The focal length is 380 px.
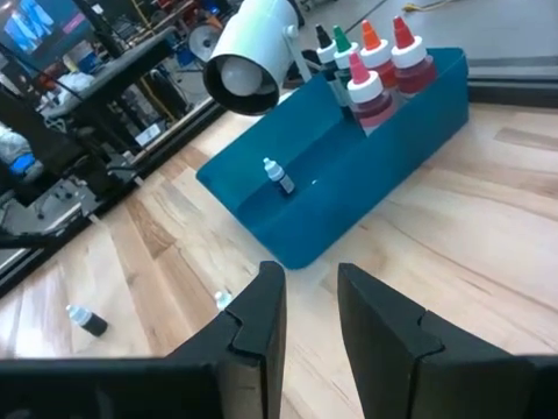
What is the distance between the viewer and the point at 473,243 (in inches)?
10.61

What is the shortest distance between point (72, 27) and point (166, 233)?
0.884m

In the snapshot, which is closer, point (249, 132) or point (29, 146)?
point (249, 132)

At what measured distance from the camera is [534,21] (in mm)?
2093

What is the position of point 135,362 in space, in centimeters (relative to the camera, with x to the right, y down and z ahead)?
(-1.4, 1.5, 3.5)

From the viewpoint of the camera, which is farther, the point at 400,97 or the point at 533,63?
the point at 533,63

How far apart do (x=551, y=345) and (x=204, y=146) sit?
605 mm

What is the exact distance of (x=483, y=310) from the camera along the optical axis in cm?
23.3

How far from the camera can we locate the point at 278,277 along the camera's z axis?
3.69 inches

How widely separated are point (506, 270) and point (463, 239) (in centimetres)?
4.0

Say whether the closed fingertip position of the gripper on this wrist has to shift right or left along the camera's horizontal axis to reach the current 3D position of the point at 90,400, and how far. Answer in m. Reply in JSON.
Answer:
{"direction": "left", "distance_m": 0.028}

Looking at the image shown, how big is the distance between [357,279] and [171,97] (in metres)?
1.993

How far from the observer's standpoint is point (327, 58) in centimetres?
43.7

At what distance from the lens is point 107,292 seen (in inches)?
19.22

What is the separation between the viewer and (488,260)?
10.05 inches

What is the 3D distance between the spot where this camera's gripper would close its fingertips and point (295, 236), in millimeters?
207

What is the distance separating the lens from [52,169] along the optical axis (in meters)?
0.641

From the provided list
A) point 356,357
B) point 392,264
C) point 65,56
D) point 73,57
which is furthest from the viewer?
point 73,57

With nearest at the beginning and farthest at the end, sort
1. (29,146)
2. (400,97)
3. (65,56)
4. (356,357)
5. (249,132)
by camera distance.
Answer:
(356,357)
(400,97)
(249,132)
(29,146)
(65,56)

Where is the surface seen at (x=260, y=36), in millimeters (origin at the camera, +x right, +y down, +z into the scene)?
(-24, -228, 498)

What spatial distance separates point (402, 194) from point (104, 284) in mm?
405

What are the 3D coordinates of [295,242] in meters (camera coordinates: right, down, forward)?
(0.014, 0.028, 0.319)

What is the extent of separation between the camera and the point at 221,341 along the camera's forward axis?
6.2 centimetres

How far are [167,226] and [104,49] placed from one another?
1.230 m

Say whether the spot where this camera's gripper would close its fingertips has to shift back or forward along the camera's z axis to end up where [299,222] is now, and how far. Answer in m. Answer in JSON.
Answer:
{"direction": "forward", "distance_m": 0.203}

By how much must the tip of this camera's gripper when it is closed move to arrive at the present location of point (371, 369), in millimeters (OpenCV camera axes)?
(10, 14, -30)

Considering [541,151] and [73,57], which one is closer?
[541,151]
